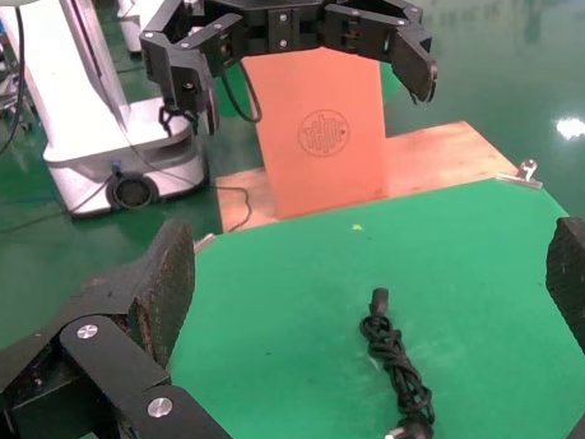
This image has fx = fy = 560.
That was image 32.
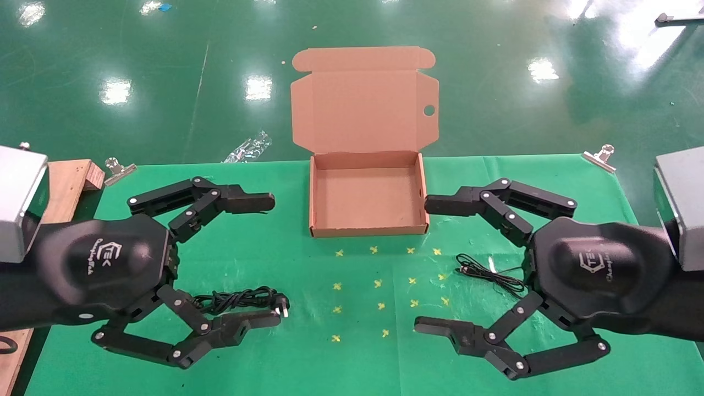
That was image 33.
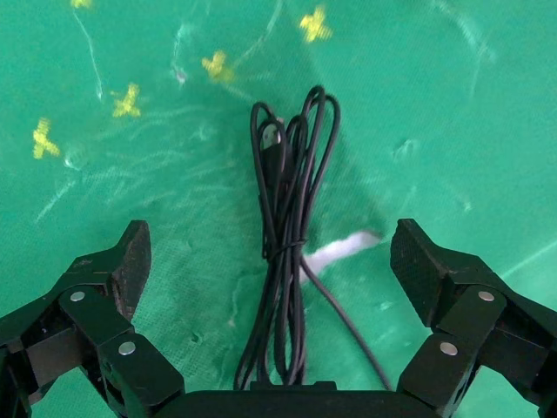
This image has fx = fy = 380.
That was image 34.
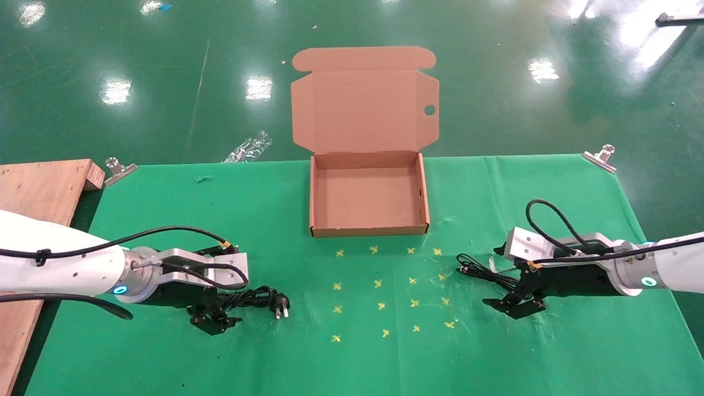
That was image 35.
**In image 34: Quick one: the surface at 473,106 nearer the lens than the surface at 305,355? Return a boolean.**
false

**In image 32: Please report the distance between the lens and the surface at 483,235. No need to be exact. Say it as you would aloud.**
thirty-two inches

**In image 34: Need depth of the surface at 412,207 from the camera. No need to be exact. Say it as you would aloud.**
eight inches

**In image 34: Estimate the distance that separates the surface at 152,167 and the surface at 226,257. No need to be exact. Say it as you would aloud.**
two inches

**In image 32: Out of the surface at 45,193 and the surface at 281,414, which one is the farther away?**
the surface at 45,193

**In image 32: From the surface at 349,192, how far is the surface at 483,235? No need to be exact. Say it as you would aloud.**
forty-one inches

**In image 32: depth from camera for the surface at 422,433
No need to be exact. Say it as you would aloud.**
twenty-two inches

